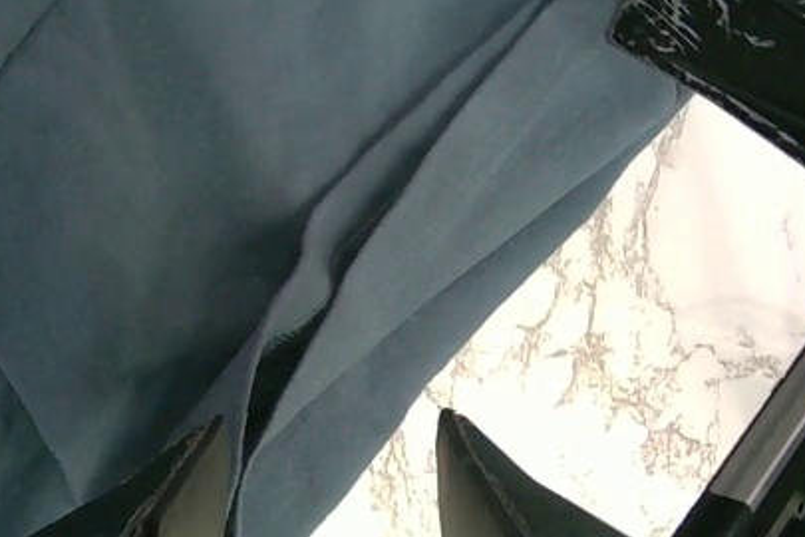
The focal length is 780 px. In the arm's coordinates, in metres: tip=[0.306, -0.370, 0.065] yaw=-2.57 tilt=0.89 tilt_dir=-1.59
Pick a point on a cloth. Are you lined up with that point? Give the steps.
Cloth: pixel (98, 152)
Going straight down, the gripper lands at: (251, 396)
Gap right in the image ~ -0.027 m
Gap up in the image ~ 0.054 m
Image right, in the arm's axes = (cos(yaw), sin(yaw)) = (cos(-2.57), sin(-2.57)) = (-0.841, -0.541)
Image up, in the arm's axes = (-sin(yaw), cos(yaw)) = (0.541, -0.841)
Move = gap right * image right + gap up * image up = -0.027 * (-0.841, -0.541) + 0.054 * (0.541, -0.841) = (0.052, -0.031) m
Goal = tip + move = (0.306, -0.370) + (0.052, -0.031) = (0.358, -0.401) m
Distance to move = sqrt(0.052**2 + (-0.031)**2) = 0.061 m
Lined up (within 0.02 m)? 0.061 >= 0.02, so no
